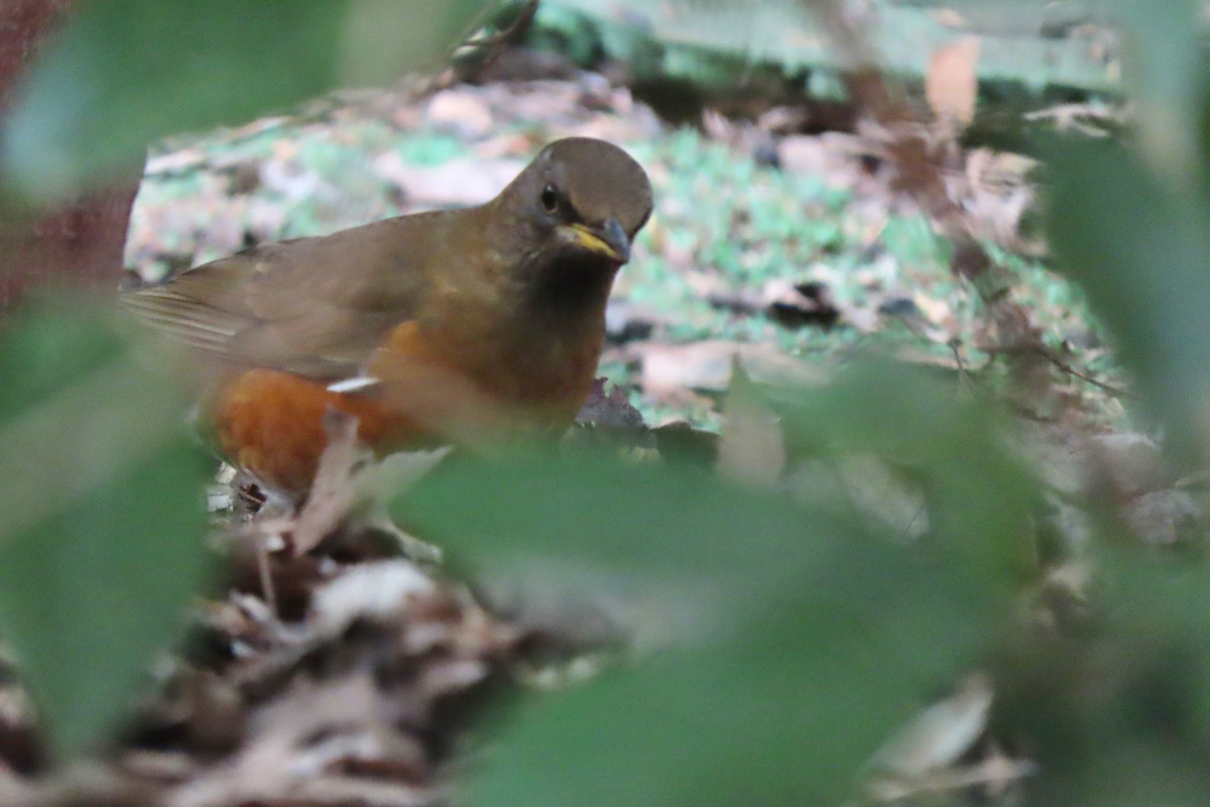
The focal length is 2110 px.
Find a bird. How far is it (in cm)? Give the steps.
Pixel: (414, 318)
Edge pixels: (204, 391), (646, 220)
Size in pixels = √((646 - 204)² + (391 - 220)²) = 474 px
Actual size ≈ 14.0 cm
Depth = focal length · actual size / size in pixels = 2110 · 14.0 / 474 = 62.3 cm
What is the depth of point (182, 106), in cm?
28.2
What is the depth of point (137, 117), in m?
0.281
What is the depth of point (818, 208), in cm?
90.2
